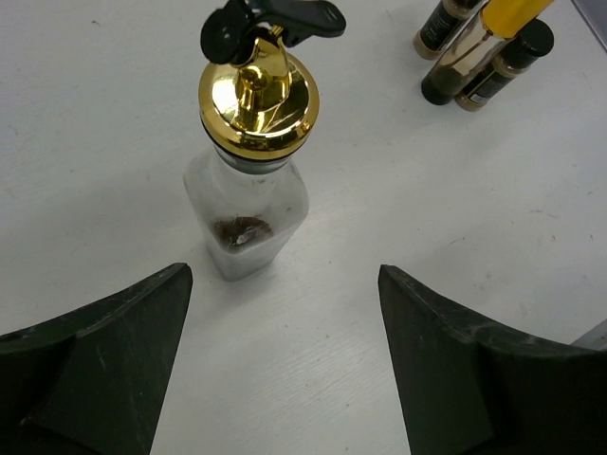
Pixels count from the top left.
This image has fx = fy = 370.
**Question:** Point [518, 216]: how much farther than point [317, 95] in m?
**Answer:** 0.313 m.

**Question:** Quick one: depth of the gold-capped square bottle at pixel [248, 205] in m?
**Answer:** 0.160 m.

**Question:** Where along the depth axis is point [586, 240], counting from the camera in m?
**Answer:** 0.431 m.

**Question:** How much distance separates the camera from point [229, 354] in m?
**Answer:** 0.341 m.

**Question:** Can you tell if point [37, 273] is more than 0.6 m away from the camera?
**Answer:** No.

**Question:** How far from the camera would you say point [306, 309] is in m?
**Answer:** 0.362 m.

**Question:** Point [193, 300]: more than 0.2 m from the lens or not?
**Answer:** Yes.

